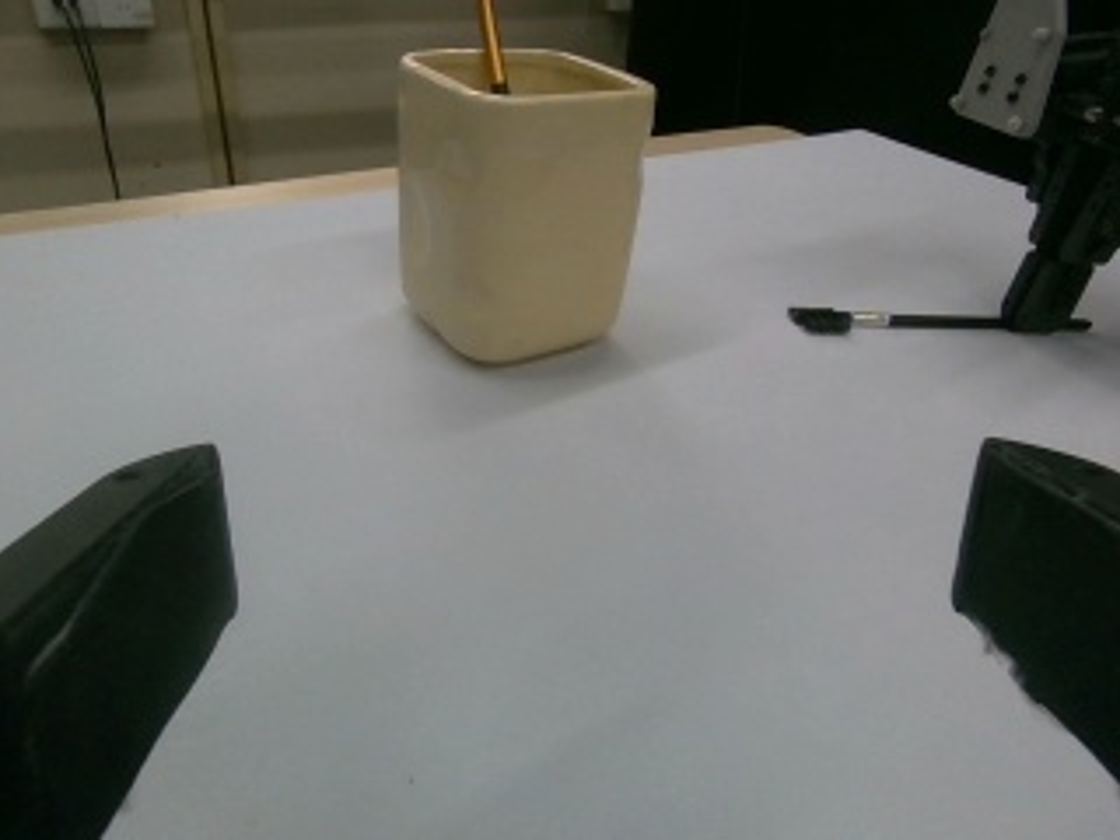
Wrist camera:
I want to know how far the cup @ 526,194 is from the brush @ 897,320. Roughly 21.9 centimetres in a straight line.
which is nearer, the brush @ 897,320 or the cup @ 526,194 The closer one is the cup.
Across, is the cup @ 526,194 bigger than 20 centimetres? no
